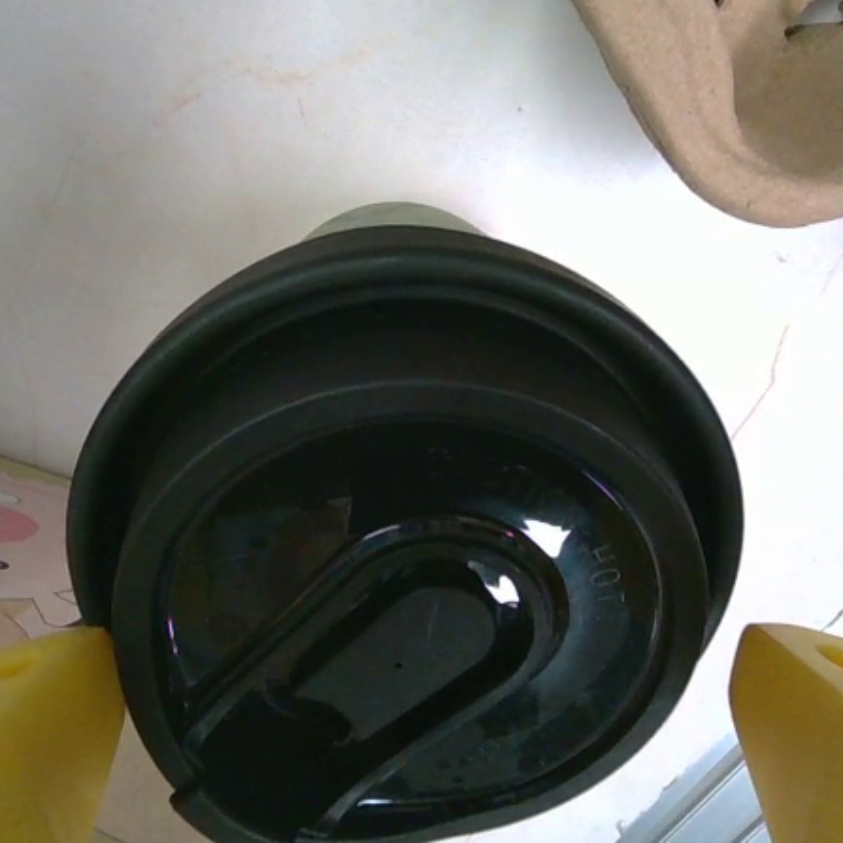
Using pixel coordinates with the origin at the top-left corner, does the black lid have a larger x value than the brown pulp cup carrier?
no
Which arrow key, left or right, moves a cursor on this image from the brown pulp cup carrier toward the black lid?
left
